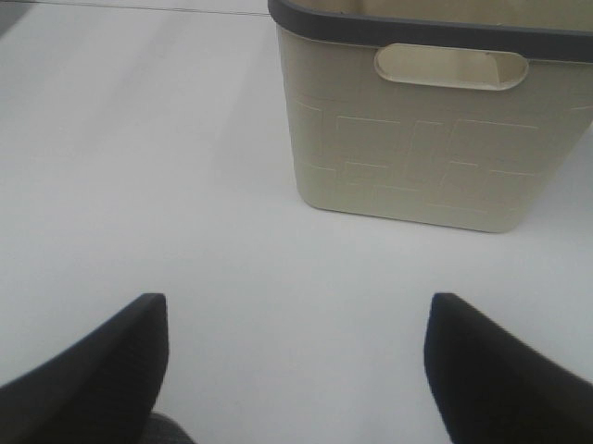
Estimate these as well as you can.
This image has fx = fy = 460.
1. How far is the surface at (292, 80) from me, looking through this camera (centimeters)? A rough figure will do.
about 33 centimeters
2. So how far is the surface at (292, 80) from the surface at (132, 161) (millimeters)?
about 257 millimeters
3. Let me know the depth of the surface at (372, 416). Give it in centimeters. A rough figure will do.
about 34 centimeters
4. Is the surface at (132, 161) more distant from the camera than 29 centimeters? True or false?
true
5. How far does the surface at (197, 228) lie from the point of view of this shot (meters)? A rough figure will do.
about 0.45 meters
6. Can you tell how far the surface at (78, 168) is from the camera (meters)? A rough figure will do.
about 0.51 meters
